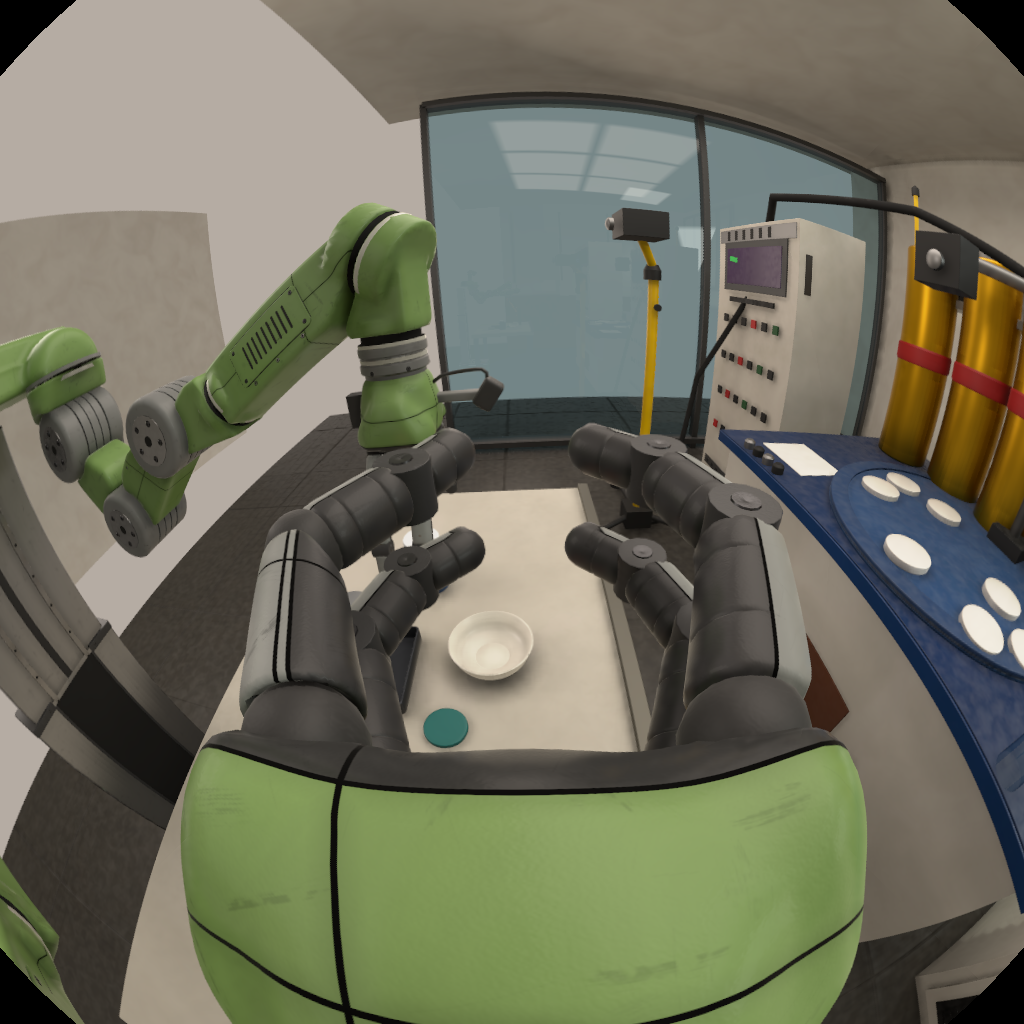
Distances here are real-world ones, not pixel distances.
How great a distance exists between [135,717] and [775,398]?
8.512 feet

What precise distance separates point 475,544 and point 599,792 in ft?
0.369

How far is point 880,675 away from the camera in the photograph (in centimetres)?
69.1

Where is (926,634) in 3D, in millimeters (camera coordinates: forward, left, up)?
(558, -969, -286)

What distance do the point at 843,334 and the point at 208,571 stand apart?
3.986 metres

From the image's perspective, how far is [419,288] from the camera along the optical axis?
0.926 ft

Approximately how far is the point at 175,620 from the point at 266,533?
3.113ft

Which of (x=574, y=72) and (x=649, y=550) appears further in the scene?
(x=574, y=72)

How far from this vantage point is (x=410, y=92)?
6.004 ft

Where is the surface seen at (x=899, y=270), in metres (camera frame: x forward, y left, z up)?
(2.062, -3.680, 2.293)

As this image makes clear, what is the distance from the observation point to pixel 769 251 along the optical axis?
1.430 meters

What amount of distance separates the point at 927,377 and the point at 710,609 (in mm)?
2173

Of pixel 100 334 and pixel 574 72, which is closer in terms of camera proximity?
pixel 574 72

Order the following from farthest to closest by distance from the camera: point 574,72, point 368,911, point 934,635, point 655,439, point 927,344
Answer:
point 574,72 > point 927,344 > point 934,635 > point 655,439 > point 368,911

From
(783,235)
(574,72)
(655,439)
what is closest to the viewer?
(655,439)

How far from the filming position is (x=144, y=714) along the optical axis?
501 millimetres

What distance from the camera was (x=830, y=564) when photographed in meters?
0.963

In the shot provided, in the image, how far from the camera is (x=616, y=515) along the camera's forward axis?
251.2 cm

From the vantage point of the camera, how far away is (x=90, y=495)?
0.348m

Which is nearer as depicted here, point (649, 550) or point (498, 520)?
point (649, 550)

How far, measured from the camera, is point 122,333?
2.400m

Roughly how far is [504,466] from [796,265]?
2.471 metres

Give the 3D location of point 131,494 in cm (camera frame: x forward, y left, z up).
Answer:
(35.2, 48.2, 2.2)
